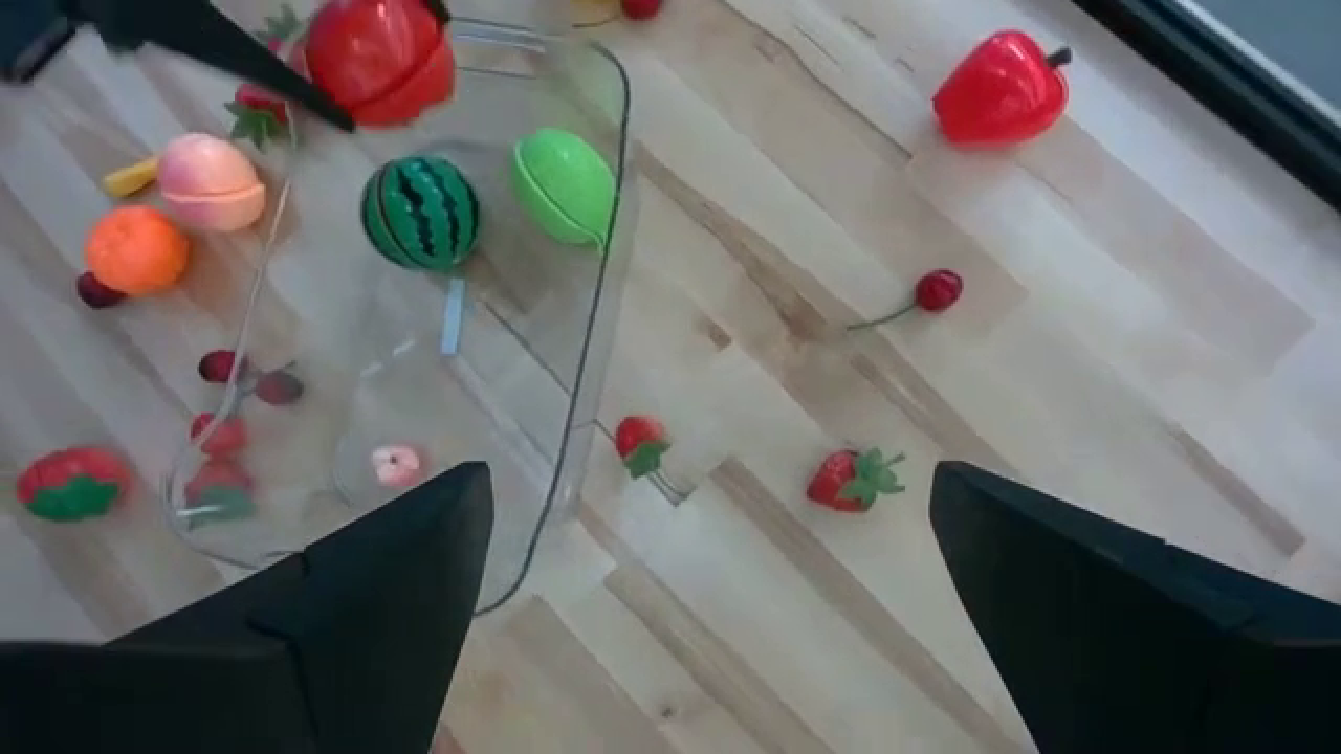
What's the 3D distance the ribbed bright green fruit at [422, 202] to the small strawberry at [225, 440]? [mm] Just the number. 196
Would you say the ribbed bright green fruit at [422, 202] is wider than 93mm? No.
